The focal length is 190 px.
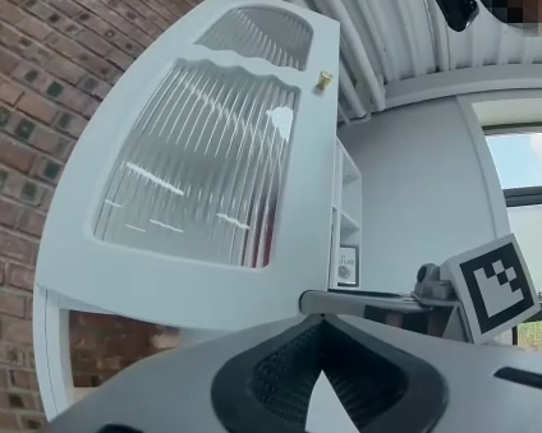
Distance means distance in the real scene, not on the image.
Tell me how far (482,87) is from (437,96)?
381mm

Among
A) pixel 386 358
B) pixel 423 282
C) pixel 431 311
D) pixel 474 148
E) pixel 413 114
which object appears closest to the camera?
pixel 386 358

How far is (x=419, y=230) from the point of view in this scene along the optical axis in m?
0.920

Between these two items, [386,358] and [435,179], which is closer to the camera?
[386,358]

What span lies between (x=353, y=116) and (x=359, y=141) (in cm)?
20.9

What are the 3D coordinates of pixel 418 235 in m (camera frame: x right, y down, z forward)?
(0.861, 0.118, 0.919)

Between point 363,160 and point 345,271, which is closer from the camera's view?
point 345,271

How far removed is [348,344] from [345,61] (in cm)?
165.6

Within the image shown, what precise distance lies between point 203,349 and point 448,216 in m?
1.290

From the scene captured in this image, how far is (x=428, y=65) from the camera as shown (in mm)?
973

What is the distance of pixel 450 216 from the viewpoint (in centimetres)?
81.3

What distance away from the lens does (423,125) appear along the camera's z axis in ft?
3.477

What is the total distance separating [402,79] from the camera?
1.184m

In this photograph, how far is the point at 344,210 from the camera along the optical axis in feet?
3.048

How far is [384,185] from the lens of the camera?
1154mm

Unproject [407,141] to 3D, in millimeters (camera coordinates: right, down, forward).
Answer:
(966, -569, 1122)

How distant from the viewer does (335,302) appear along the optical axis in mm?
144

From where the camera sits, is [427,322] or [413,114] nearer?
[427,322]

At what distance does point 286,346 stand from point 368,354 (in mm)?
36

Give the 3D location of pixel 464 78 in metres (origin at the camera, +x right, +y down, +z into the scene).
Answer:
(1.388, -1.096, 0.799)

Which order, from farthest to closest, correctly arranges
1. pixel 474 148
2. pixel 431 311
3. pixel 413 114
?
pixel 413 114 → pixel 474 148 → pixel 431 311

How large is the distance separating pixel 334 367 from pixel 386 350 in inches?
1.65

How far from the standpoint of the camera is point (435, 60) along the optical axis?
913 mm
